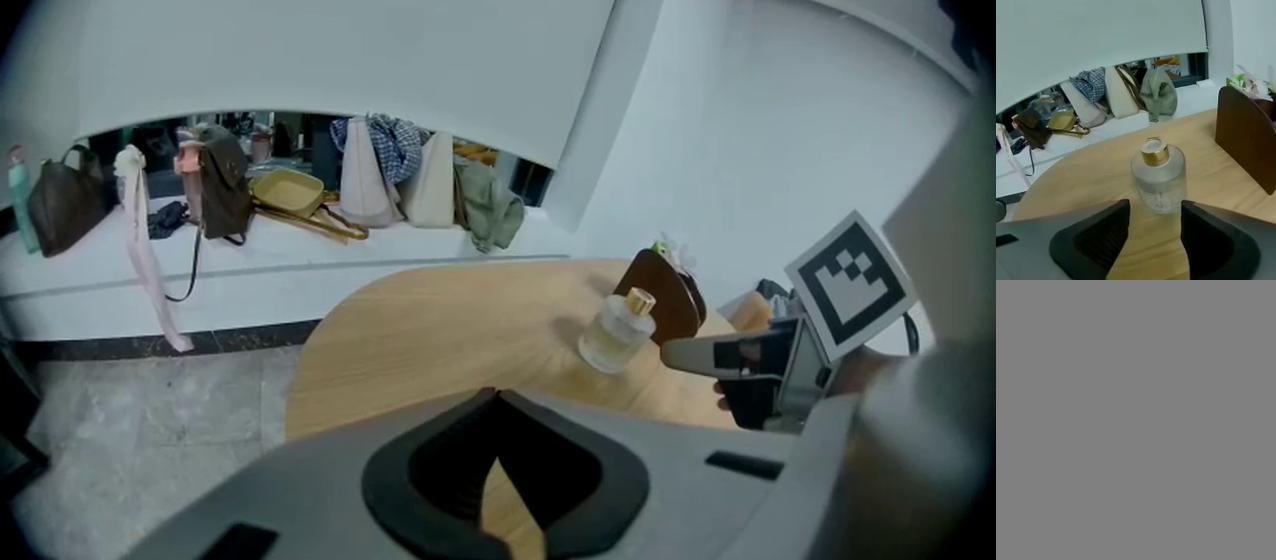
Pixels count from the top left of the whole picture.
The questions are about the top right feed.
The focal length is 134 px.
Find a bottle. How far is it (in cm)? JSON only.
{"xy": [1158, 177], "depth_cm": 13.4}
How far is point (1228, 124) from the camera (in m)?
0.218
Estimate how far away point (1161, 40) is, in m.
0.697
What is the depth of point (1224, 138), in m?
0.241
